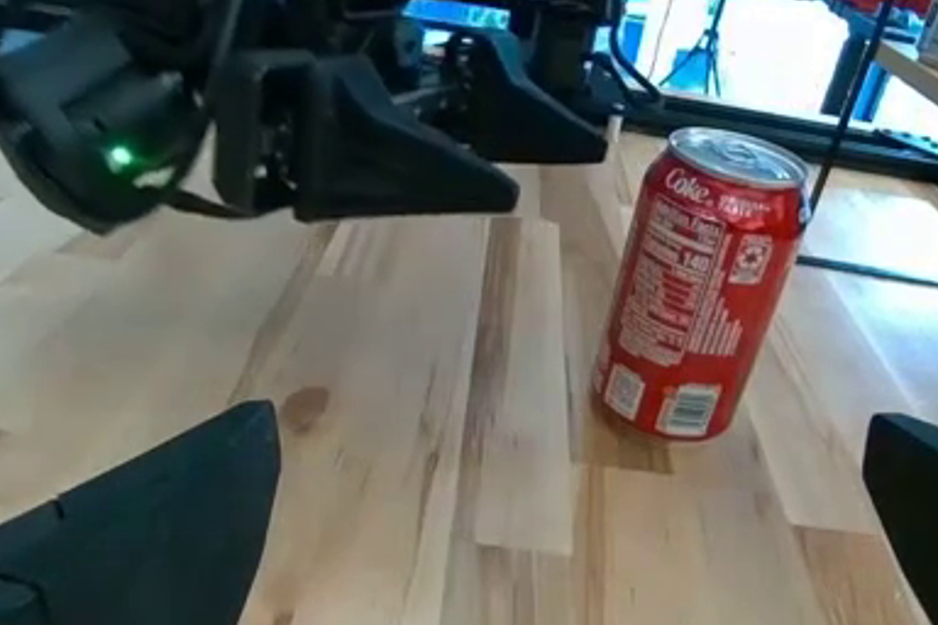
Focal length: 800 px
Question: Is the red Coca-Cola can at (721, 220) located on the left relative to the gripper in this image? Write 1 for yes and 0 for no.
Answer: 0

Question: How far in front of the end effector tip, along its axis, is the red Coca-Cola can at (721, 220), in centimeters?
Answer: 18.2

